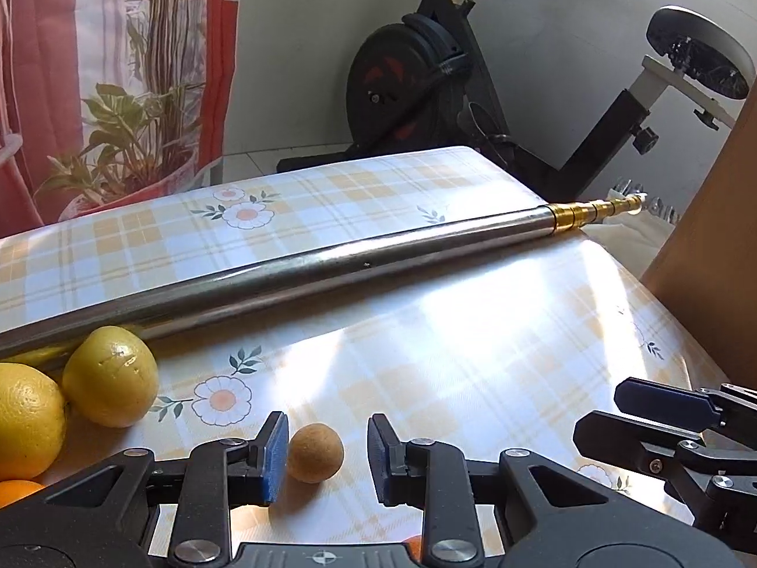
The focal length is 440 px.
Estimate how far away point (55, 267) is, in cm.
26.2
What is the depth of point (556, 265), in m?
0.351
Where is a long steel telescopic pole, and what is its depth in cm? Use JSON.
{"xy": [275, 275], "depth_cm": 24.8}
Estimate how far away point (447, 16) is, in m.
0.843
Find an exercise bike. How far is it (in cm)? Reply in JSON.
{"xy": [450, 71], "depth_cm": 88.0}
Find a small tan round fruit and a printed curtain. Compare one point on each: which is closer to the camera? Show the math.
Small tan round fruit: at (314, 453), depth ≈ 18.3 cm
Printed curtain: at (42, 71), depth ≈ 43.6 cm
Comparison: 18.3 < 43.6
Closer: small tan round fruit
